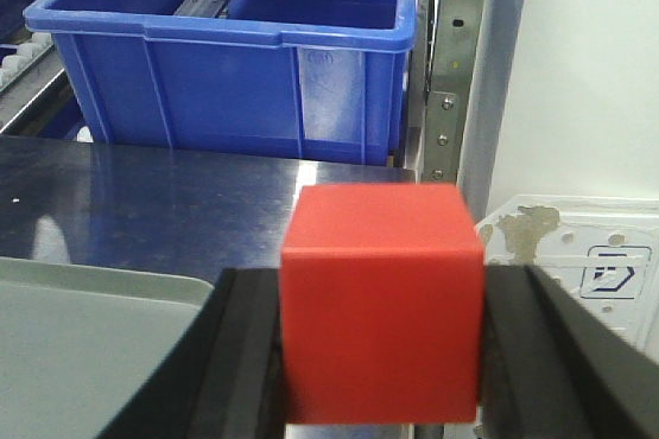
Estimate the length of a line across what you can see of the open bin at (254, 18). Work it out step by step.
Physical size: about 34.4 cm
Edge pixels: (35, 1), (415, 31)
Size in the image = sqrt((415 - 35)^2 + (31 - 1)^2) = 381 px
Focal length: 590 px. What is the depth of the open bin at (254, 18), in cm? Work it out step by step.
Distance from the camera = focal length * physical size / size in the image = 590 * 34.4 / 381 = 53.3 cm
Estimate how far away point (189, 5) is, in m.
0.807
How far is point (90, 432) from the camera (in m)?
0.322
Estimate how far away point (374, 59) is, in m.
0.525
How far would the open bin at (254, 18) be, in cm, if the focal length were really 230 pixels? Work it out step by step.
Distance from the camera = focal length * physical size / size in the image = 230 * 34.4 / 381 = 20.8 cm
